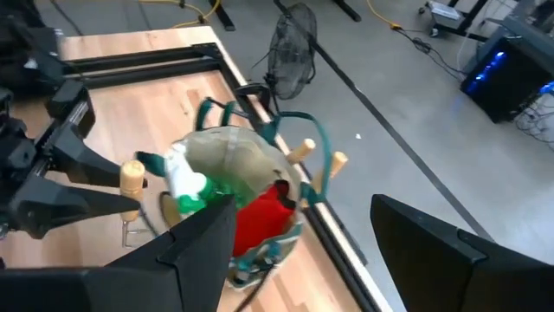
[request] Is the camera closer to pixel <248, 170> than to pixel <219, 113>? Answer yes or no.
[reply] yes
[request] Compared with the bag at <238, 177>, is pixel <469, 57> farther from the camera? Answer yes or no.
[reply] yes
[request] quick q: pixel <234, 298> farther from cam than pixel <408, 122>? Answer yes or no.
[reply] no
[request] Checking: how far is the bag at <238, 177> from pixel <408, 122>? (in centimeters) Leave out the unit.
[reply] 194
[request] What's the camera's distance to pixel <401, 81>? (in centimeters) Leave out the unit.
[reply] 239
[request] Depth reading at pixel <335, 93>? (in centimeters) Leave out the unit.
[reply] 211
